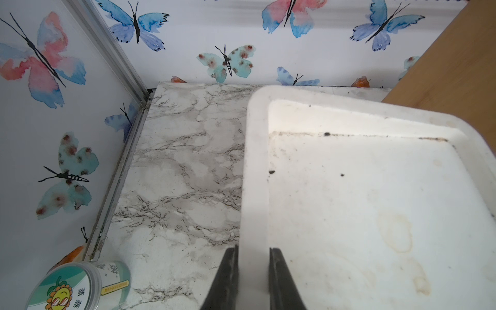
Question: The small jar located at (83, 285), relative to the gripper: left side or right side?
Answer: left

Question: what's the forward distance to the small jar located at (83, 285) from the fingertips along the gripper's pointing direction
Report lengths in centimetres. No need to be exact. Number only.
Answer: 7

